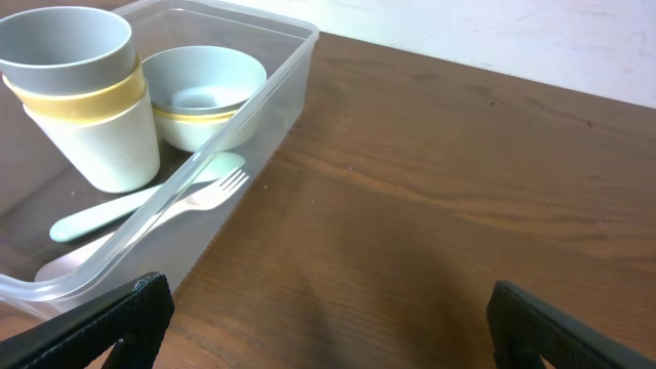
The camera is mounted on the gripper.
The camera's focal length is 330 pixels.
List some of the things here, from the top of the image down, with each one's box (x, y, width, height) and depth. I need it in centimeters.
- clear plastic bin: [0, 0, 319, 319], 28.4 cm
- plastic cup: [0, 6, 136, 89], 21.8 cm
- plastic cup: [3, 58, 145, 66], 20.3 cm
- plastic cup: [24, 91, 136, 102], 24.1 cm
- light green plastic spoon: [49, 153, 196, 89], 24.8 cm

